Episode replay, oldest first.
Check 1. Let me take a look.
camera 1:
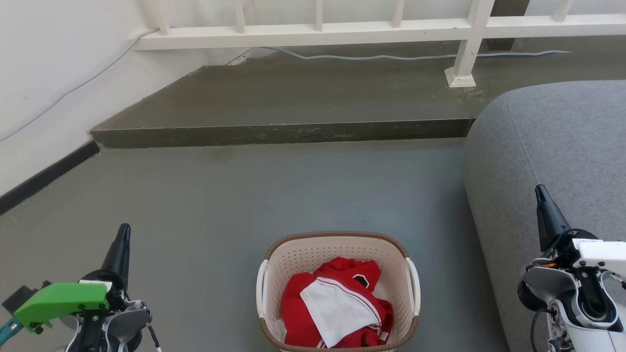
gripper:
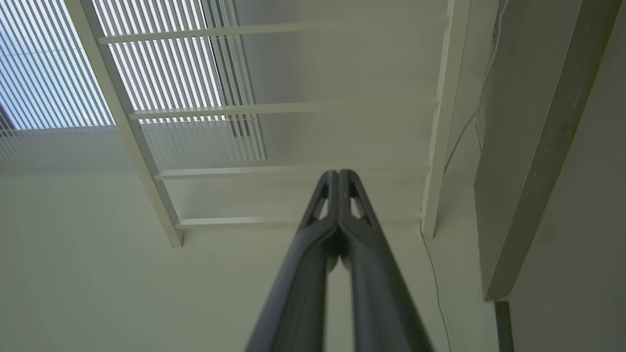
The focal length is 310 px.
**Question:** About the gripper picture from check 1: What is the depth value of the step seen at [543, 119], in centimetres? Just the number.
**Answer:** 60.4

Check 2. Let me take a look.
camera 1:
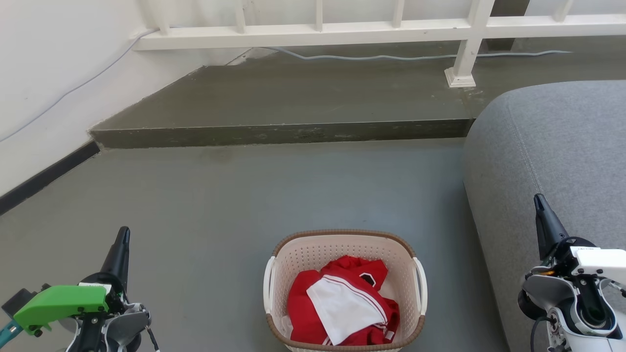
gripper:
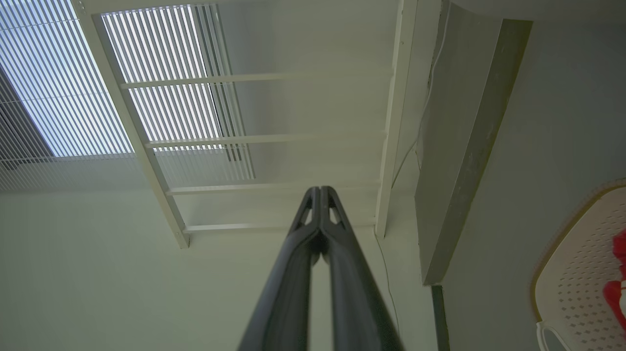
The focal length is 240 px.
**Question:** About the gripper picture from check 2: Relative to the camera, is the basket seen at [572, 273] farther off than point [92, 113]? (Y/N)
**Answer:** N

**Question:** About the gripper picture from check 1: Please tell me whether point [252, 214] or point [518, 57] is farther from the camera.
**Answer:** point [252, 214]

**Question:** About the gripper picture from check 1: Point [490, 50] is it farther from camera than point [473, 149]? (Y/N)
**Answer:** N

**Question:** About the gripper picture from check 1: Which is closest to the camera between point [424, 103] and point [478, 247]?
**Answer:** point [424, 103]

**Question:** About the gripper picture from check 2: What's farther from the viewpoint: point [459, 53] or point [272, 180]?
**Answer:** point [272, 180]

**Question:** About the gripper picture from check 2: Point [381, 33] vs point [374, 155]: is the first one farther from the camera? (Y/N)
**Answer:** N

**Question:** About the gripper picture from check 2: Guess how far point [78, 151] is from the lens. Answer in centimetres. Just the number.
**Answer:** 113.9

